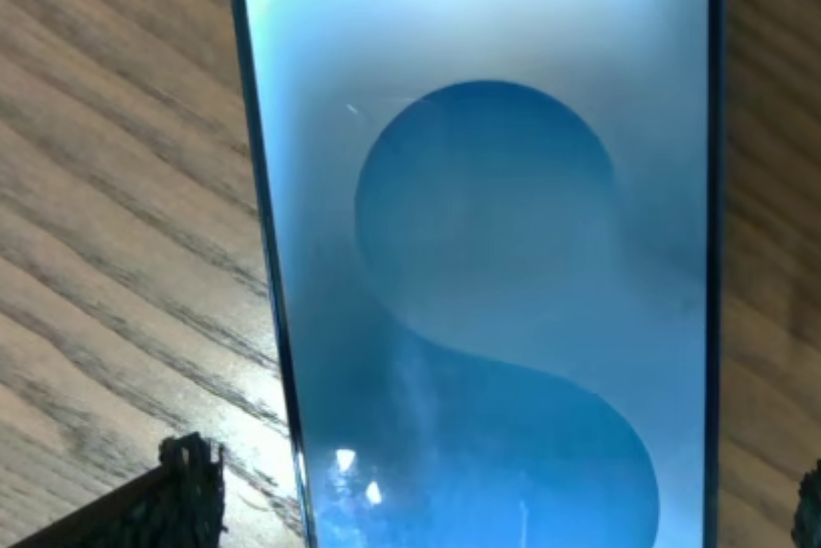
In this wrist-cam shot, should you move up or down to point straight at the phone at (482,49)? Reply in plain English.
In the camera picture, the jaws need to travel toward the phone by going up.
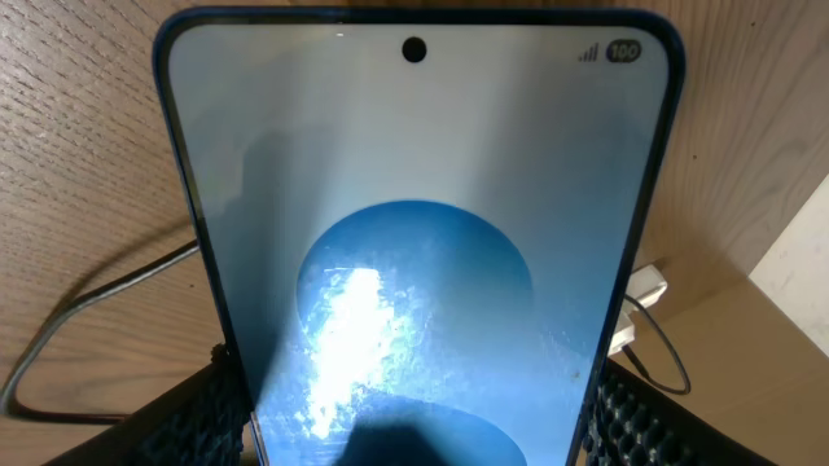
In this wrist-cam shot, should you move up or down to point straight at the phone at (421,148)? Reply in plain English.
In the camera picture, the jaws need to travel toward the phone by going up.
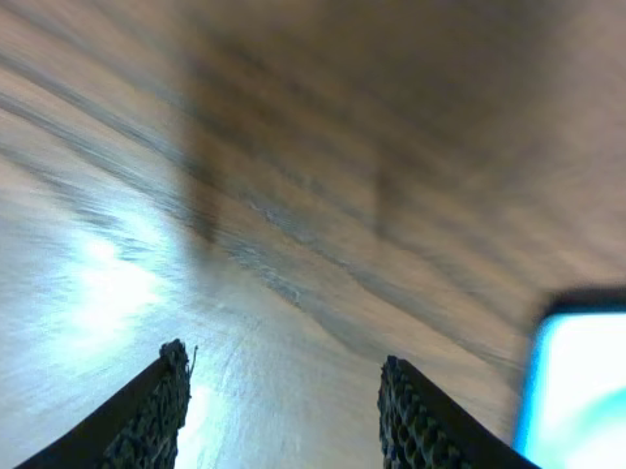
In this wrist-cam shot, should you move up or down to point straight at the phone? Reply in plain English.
In the camera picture, the jaws need to travel toward the phone by going down.
